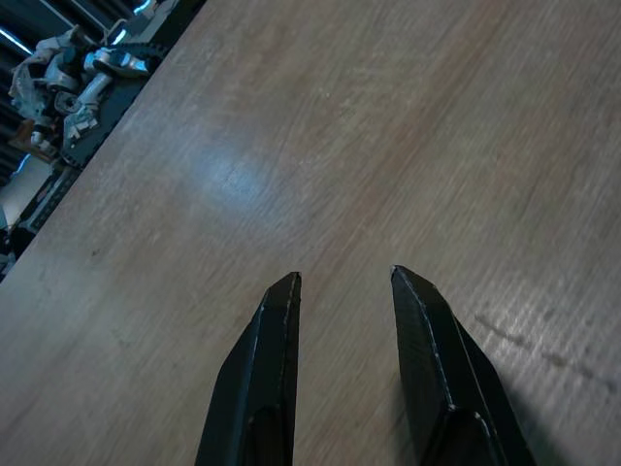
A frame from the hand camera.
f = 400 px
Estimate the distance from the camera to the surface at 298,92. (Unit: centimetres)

29.9 centimeters

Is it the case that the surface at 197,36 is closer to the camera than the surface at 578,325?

no

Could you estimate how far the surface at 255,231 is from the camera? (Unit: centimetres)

25.6 centimeters

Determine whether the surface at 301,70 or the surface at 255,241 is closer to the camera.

the surface at 255,241

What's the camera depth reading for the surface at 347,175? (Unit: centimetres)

23.6 centimeters

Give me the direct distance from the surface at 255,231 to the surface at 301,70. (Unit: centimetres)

14.0 centimeters

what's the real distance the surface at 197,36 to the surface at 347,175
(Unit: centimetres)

30.9 centimeters

